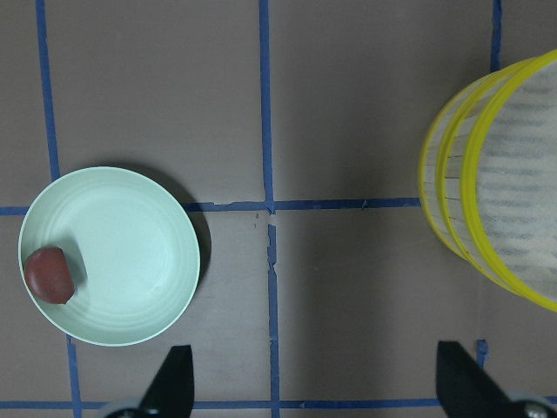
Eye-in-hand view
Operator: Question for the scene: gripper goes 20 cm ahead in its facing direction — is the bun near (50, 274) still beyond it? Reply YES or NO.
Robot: YES.
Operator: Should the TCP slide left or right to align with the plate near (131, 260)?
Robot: Left.
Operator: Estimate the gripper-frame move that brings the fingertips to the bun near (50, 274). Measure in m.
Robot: Left by 0.260 m, down by 0.041 m and forward by 0.265 m.
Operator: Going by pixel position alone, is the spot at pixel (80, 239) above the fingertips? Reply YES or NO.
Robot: YES.
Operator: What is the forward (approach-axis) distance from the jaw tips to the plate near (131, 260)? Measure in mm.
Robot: About 300 mm.
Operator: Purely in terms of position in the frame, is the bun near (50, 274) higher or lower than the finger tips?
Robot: Higher.
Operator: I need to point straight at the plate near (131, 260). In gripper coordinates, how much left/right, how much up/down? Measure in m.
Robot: Left by 0.186 m and down by 0.035 m.
